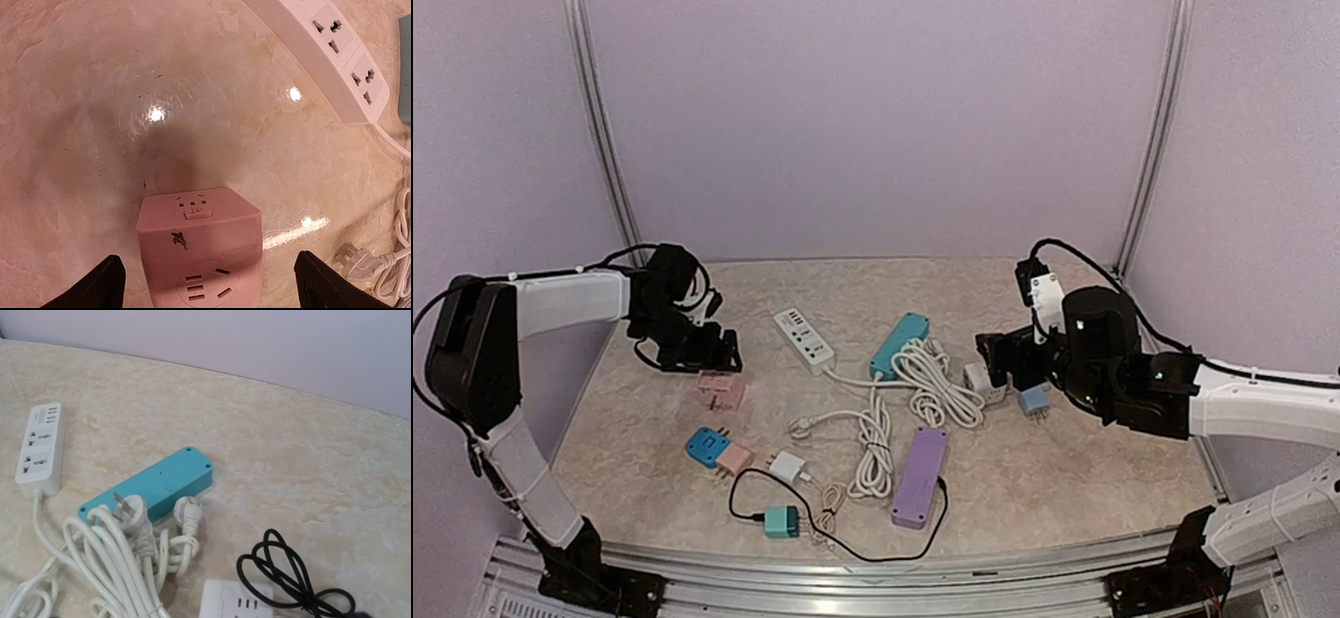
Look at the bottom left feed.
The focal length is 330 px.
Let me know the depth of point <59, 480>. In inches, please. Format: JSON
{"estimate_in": 15.5}
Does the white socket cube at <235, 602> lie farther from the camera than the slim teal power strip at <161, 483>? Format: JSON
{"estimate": false}
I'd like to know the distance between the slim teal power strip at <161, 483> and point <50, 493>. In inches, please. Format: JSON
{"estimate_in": 5.7}
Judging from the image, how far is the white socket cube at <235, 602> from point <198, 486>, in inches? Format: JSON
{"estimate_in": 6.4}
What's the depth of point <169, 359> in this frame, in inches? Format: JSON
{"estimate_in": 23.9}
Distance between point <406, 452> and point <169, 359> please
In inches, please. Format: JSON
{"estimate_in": 17.4}
